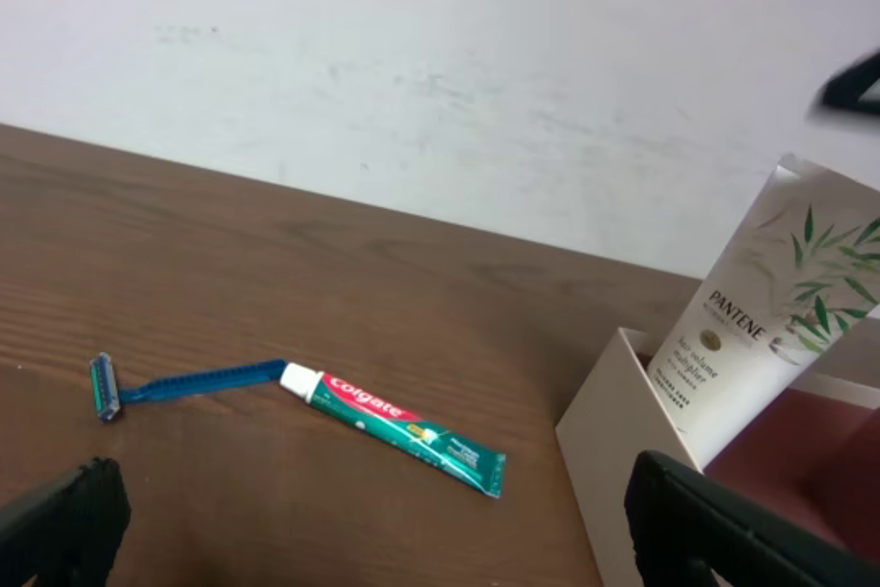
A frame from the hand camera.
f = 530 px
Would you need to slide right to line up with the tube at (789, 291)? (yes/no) Yes.
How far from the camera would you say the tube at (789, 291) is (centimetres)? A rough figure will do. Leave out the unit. 23
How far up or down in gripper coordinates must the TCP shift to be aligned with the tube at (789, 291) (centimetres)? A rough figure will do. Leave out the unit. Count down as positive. 3
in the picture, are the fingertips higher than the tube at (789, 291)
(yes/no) No.
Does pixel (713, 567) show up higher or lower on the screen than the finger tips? Lower.
